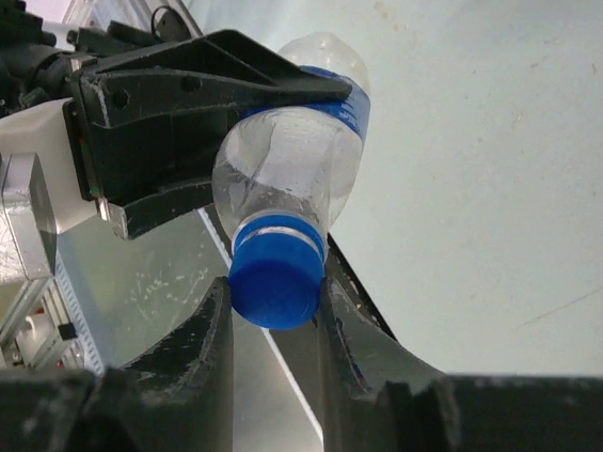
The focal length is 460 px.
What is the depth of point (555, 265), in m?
0.331
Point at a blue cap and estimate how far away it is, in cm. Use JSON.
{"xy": [275, 277], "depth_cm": 13.5}
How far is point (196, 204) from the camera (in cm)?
24.3
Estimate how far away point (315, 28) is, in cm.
44.7
